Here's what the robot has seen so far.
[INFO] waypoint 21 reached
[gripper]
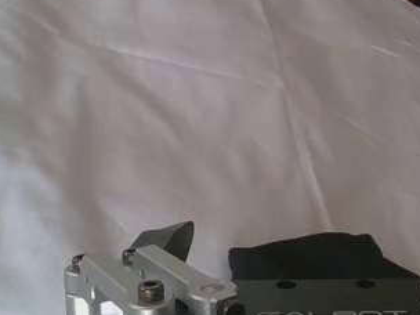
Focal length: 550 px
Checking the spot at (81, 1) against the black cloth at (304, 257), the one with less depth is the black cloth at (304, 257).
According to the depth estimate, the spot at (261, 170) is 42.5 cm from the camera.
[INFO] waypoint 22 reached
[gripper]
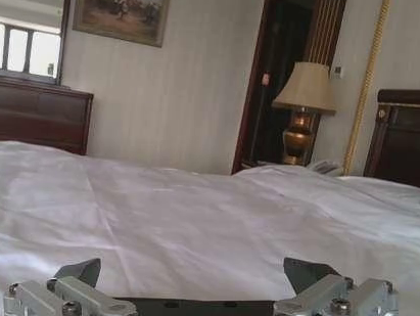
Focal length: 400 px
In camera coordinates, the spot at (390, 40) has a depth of 261.1 cm.
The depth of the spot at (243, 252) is 86.1 cm.
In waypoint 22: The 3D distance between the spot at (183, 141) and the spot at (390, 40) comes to 202.4 cm.
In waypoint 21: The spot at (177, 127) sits 42.9 cm from the camera.
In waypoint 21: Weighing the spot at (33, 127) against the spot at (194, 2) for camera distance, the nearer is the spot at (33, 127).
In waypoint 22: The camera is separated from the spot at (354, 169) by 273.5 cm.
